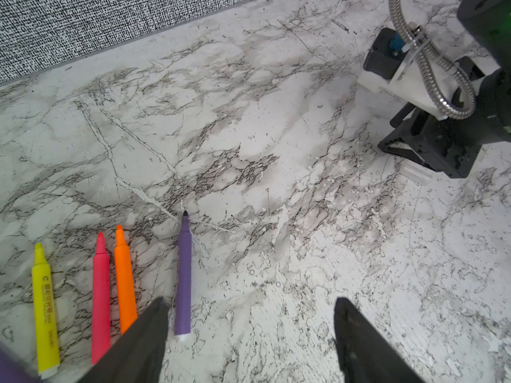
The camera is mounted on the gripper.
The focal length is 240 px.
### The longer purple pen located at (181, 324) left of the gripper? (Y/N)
Y

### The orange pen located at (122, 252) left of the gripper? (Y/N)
Y

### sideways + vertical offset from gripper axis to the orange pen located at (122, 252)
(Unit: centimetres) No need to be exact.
left 14 centimetres; down 10 centimetres

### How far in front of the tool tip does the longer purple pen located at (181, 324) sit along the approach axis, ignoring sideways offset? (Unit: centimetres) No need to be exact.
8 centimetres

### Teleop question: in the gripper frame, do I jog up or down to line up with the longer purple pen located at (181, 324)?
down

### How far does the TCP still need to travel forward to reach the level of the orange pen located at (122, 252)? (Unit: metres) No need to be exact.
0.13 metres

